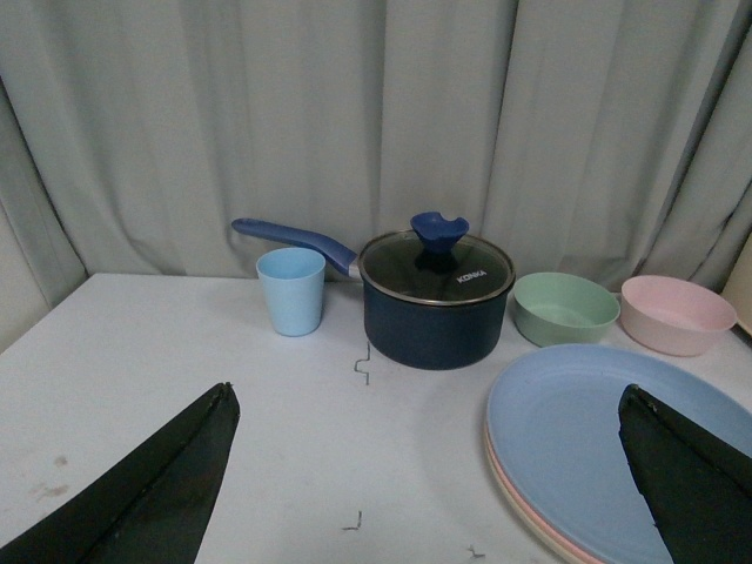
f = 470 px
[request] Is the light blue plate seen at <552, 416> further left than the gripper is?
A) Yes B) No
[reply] B
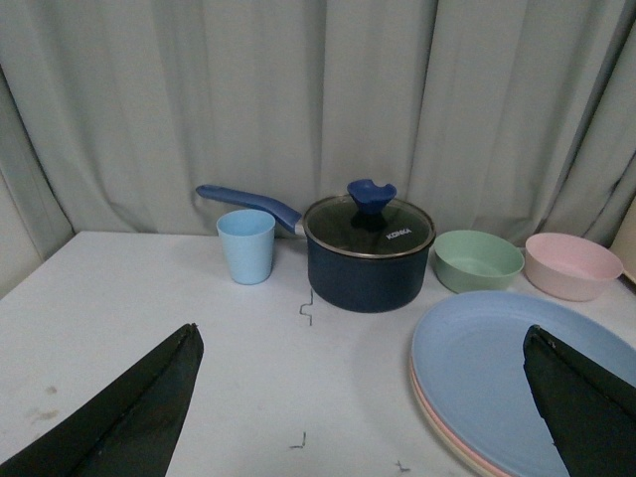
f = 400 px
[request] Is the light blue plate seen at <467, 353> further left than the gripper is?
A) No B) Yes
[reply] A
